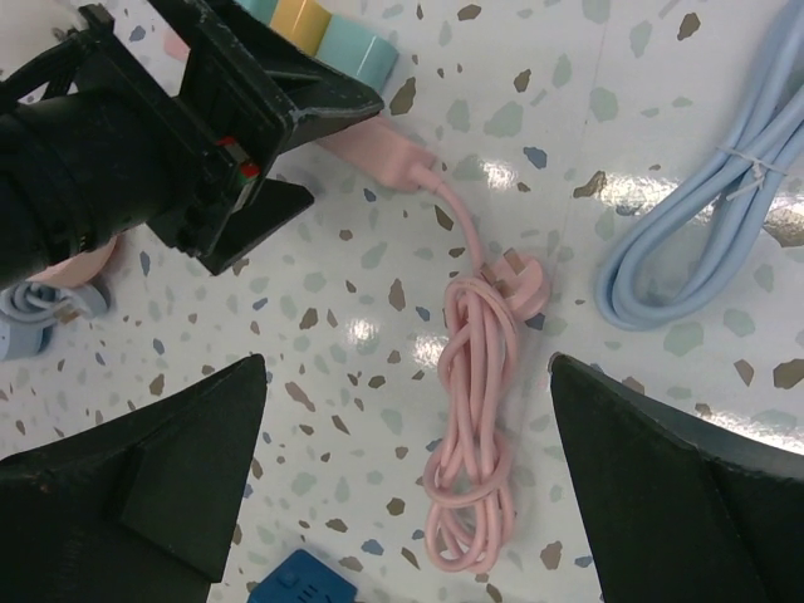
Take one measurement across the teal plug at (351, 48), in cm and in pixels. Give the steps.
Real span ~ 4.3 cm
Edges: (325, 35), (391, 70)
Span in pixels = sqrt((391 - 325)**2 + (70 - 35)**2) = 75 px
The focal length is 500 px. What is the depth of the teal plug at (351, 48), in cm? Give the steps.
Distance from the camera = focal length * real span / span in pixels = 500 * 4.3 / 75 = 28.7 cm
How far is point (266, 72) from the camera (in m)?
0.199
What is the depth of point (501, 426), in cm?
30.8
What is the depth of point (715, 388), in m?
0.255
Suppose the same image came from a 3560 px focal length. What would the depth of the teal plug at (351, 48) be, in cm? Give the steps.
Distance from the camera = focal length * real span / span in pixels = 3560 * 4.3 / 75 = 204.1 cm
